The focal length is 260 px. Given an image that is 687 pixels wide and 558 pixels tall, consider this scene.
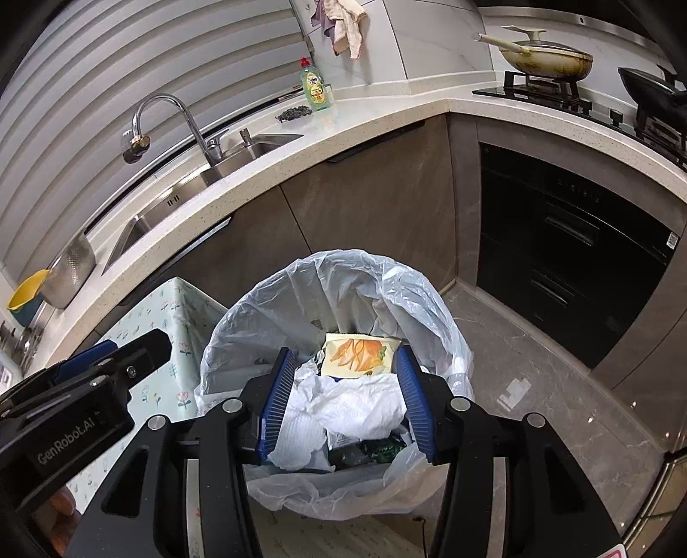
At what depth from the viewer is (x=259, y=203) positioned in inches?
18.34

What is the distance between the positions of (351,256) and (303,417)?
17.5cm

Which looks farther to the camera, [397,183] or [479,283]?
[479,283]

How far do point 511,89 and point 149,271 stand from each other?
1026mm

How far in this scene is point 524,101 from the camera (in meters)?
0.43

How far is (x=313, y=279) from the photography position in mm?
300

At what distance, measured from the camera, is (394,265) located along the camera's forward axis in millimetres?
248

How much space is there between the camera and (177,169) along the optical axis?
744mm

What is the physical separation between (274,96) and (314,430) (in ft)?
3.68

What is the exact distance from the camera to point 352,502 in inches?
5.18

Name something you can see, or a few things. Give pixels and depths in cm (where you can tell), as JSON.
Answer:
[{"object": "snack wrapper", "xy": [357, 356], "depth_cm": 33.4}, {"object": "clear plastic bag", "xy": [275, 309]}]

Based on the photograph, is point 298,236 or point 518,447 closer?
point 518,447

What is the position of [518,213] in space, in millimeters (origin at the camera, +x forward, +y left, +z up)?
(610, -484, 209)

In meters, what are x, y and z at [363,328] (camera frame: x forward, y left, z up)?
(0.373, -0.025, -0.056)

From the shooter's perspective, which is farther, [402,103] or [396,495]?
[402,103]

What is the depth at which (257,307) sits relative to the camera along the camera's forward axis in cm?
28.7

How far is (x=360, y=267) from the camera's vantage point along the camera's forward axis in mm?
274

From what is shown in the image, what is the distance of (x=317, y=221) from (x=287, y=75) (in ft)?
2.56
